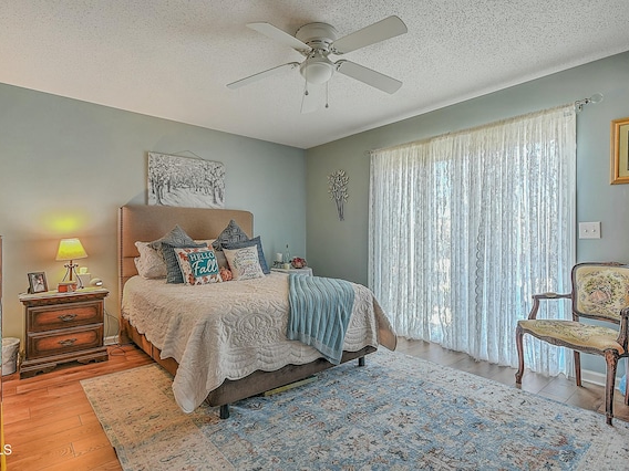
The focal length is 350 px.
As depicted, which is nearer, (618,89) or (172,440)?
(172,440)

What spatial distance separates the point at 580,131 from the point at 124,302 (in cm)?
459

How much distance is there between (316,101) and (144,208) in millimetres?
2324

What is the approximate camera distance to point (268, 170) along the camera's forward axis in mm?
5310

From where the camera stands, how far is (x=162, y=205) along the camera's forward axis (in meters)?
4.19

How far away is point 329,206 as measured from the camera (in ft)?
17.5

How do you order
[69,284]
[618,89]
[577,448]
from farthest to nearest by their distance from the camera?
[69,284], [618,89], [577,448]

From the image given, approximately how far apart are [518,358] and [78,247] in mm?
4113

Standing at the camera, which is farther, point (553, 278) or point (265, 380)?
point (553, 278)

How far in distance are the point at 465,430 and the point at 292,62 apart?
278cm

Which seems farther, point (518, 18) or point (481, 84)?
point (481, 84)

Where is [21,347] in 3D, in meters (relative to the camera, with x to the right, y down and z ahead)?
(-2.86, 1.10, 3.33)

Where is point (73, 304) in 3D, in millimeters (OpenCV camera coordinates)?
(-2226, 640, 3165)

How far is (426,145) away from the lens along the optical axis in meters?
4.01

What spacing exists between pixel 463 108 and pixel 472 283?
1.85 meters

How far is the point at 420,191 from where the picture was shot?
13.3ft

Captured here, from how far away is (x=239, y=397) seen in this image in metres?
2.30

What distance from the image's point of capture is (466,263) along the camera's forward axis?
359 cm

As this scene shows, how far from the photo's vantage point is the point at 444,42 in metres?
2.58

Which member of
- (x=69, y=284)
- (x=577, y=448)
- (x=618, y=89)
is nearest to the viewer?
(x=577, y=448)

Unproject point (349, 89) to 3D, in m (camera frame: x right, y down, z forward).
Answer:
(0.34, -1.44, 3.40)

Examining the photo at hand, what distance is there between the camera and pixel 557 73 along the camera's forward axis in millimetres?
3041

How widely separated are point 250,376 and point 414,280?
2413 mm
